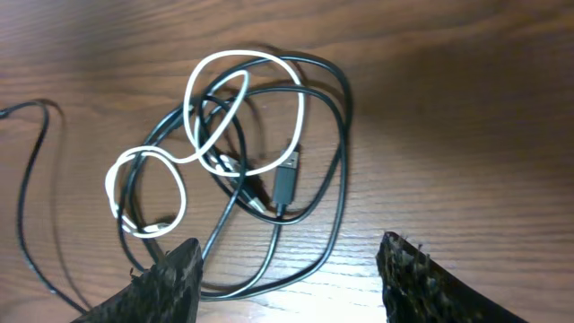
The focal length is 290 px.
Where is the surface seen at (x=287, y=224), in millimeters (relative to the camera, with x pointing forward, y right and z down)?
(214, 2, 47)

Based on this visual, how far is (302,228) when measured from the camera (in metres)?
0.214

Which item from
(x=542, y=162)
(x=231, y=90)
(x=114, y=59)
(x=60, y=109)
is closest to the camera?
(x=542, y=162)

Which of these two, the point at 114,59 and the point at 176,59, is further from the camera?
the point at 114,59

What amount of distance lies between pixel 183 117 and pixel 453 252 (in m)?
0.221

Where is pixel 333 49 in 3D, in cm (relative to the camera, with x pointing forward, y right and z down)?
(21.0, 3.5, -8.0)

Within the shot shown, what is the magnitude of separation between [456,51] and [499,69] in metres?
0.027

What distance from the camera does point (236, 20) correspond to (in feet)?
0.777

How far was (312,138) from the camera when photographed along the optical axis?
0.213 metres

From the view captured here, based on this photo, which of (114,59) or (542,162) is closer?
(542,162)

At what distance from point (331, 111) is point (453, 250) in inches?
4.73

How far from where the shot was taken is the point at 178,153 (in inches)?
9.90

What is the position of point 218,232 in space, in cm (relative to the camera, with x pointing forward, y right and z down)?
(23.1, -5.2, 5.8)

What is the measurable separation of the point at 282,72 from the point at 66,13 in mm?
256

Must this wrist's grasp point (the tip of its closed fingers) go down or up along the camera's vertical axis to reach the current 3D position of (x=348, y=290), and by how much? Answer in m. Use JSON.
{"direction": "down", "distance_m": 0.056}

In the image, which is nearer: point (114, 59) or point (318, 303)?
point (318, 303)

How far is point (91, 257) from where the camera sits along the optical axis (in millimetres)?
281

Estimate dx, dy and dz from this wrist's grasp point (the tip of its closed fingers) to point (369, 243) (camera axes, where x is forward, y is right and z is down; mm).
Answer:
(103, 59, 22)

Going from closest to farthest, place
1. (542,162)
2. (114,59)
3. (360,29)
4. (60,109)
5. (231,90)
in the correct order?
(542,162) < (360,29) < (231,90) < (114,59) < (60,109)

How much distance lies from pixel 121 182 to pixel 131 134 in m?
0.046

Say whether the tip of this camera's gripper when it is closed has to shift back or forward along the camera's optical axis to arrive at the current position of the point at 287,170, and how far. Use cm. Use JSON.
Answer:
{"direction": "forward", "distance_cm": 11.7}

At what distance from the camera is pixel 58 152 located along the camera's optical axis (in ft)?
0.984

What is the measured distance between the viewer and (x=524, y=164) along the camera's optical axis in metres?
0.171

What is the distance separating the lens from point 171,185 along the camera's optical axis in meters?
0.253

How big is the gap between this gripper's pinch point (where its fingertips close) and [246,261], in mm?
143

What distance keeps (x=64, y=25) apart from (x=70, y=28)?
0.010 m

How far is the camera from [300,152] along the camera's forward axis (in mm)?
216
